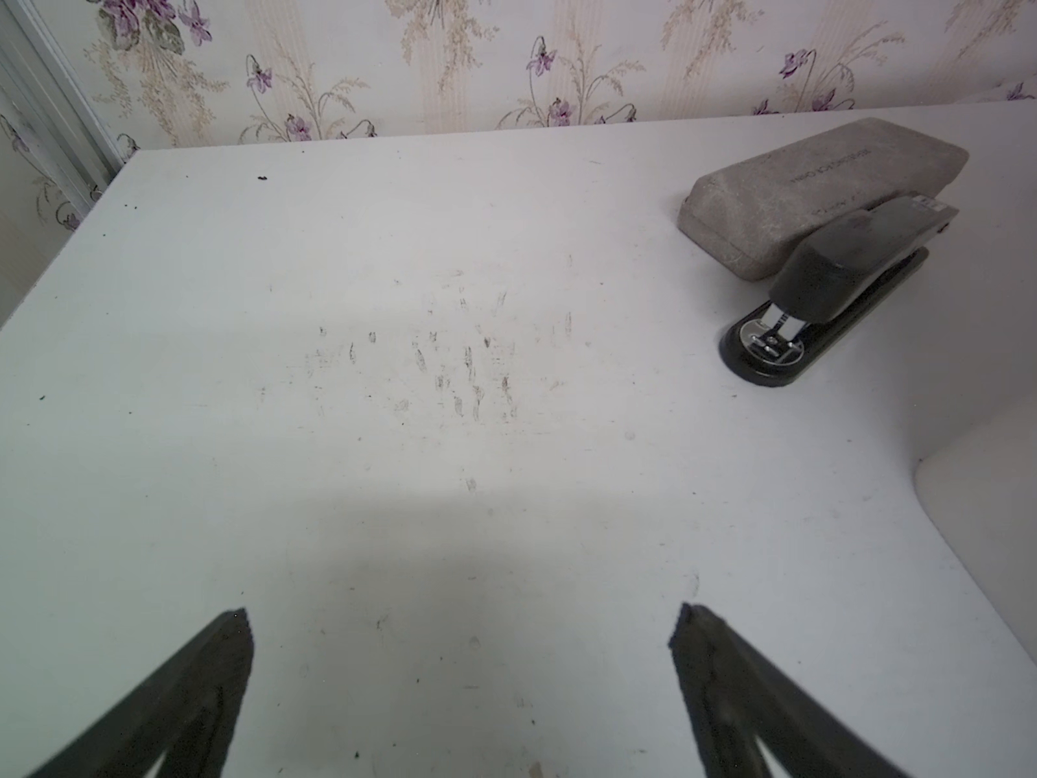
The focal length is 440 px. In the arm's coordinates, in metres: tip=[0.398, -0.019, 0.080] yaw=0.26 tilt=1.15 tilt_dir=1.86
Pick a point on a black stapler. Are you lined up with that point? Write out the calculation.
Black stapler: pixel (825, 290)
Spot straight below the gripper: (479, 678)
Error right in the picture ≈ 0.145 m
Error up in the picture ≈ 0.117 m
Picture right, in the arm's axes = (cos(yaw), sin(yaw)) = (cos(0.26), sin(0.26)) = (0.966, 0.257)
Picture up, in the arm's axes = (-sin(yaw), cos(yaw)) = (-0.257, 0.966)
Move = error right × picture right + error up × picture up = 0.145 × (0.966, 0.257) + 0.117 × (-0.257, 0.966) = (0.110, 0.150) m
Target = tip + move = (0.398, -0.019) + (0.110, 0.150) = (0.508, 0.131) m
Length of the move = √(0.110² + 0.150²) = 0.186 m
Lined up (within 0.02 m)? 0.186 ≥ 0.02, so no
